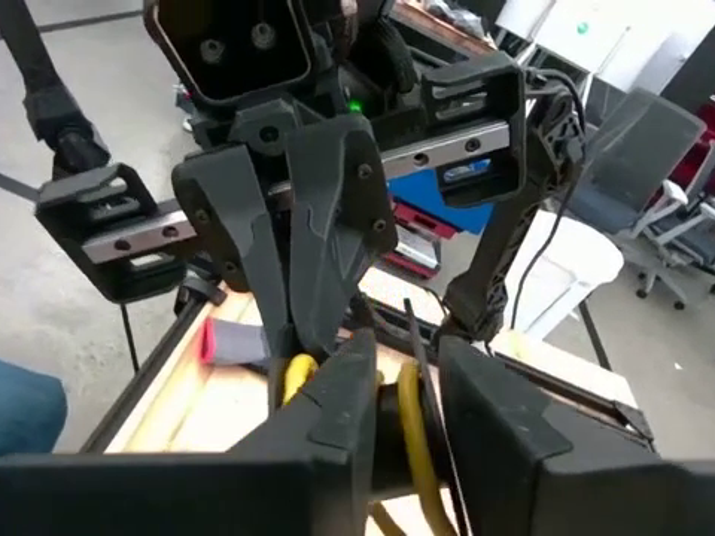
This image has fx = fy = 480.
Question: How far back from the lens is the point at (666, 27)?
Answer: I'd estimate 4.145 m.

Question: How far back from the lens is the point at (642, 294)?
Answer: I'd estimate 3.326 m.

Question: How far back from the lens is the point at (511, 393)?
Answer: I'd estimate 0.075 m.

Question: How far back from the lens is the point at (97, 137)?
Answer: I'd estimate 0.684 m.

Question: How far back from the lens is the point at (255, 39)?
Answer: I'd estimate 0.166 m.

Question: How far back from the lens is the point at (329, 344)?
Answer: I'd estimate 0.131 m.

